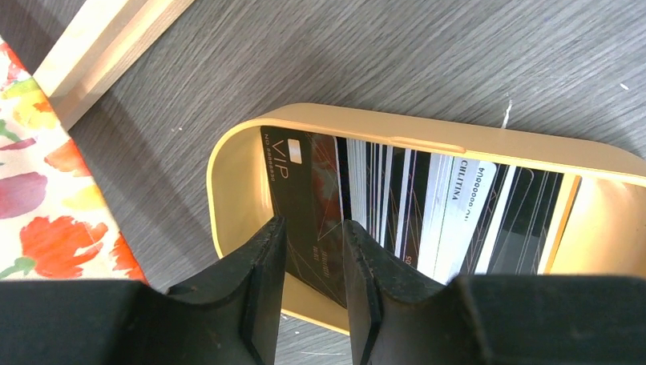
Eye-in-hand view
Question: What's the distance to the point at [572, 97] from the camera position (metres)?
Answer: About 0.132 metres

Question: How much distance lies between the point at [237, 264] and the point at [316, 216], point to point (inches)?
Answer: About 3.9 inches

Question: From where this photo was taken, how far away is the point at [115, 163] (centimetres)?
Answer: About 24.6 centimetres

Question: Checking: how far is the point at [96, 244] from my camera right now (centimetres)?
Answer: About 17.7 centimetres

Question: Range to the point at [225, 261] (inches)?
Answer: About 3.7 inches

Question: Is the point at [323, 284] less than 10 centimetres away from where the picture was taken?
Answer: Nope

